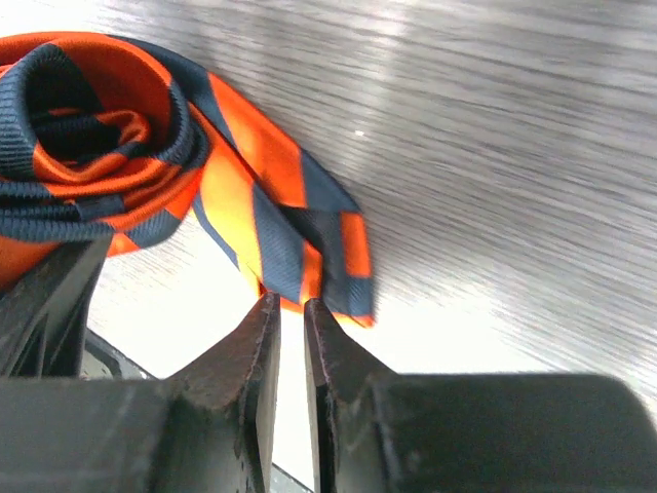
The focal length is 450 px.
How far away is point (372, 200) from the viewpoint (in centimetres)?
13.1

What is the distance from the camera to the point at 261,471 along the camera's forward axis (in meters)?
0.09

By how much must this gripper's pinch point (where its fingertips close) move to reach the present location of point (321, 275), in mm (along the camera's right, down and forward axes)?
(10, -10, 2)

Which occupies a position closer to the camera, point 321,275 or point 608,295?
point 608,295

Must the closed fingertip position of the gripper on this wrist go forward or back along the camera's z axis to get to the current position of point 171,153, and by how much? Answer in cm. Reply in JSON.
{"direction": "back", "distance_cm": 3.3}

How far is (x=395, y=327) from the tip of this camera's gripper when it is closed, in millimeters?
38

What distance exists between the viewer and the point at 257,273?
161 millimetres

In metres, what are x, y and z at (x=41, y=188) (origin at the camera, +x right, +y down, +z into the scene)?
(-0.067, -0.014, 0.099)

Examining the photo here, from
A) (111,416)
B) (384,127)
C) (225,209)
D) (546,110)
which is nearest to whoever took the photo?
(111,416)

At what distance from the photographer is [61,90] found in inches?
4.42

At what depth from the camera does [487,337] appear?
0.14 metres

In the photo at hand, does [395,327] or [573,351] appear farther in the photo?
[395,327]

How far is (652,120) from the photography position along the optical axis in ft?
0.28

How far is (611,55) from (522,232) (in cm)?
4.2

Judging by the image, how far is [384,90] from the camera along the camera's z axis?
0.362ft

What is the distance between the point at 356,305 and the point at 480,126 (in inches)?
2.82

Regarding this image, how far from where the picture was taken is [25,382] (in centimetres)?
3.2

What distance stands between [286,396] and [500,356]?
0.13 m

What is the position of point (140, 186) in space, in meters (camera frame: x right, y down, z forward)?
(-0.050, -0.016, 0.114)

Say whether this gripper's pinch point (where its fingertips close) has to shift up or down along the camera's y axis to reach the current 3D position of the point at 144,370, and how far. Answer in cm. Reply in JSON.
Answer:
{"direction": "down", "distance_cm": 7.8}

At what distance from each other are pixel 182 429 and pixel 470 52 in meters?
0.09

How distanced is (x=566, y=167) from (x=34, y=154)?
11.7cm

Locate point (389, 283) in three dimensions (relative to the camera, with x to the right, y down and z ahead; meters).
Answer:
(0.020, 0.012, 0.146)

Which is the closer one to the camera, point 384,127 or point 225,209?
point 384,127

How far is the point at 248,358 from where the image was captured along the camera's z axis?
0.09 metres

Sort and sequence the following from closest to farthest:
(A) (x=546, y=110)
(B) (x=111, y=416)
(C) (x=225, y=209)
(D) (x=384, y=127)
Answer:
(B) (x=111, y=416) → (A) (x=546, y=110) → (D) (x=384, y=127) → (C) (x=225, y=209)

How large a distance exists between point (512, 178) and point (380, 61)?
1.63 inches
